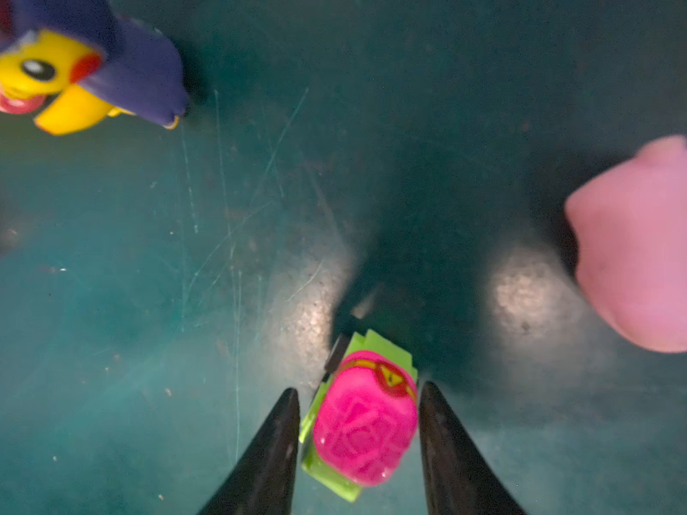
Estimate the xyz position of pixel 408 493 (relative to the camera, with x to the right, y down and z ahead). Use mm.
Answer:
(27, 90, 123)

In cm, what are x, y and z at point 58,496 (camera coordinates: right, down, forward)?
(-18.0, 14.1, 19.5)

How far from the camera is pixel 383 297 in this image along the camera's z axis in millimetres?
103

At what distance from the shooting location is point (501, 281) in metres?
0.09

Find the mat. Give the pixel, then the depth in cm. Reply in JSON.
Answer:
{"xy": [117, 312], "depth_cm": 13.9}

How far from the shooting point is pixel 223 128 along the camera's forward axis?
101 millimetres

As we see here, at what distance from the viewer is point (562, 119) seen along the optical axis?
7.6 centimetres

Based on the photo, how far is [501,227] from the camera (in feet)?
0.29

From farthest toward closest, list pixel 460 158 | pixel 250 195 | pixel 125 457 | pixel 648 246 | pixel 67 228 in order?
pixel 125 457
pixel 67 228
pixel 250 195
pixel 460 158
pixel 648 246

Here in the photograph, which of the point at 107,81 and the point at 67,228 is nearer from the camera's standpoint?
the point at 107,81

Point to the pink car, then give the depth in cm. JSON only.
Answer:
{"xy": [363, 428], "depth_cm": 7.5}

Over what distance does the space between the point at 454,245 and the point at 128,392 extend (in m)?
0.17

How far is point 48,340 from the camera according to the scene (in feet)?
0.51

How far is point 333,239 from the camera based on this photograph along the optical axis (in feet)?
0.34

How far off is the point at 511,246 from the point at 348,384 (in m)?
0.06

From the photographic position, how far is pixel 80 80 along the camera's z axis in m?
0.07

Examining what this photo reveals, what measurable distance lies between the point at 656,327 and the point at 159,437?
0.20 meters

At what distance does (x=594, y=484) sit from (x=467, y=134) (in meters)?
0.12

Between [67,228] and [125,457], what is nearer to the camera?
[67,228]
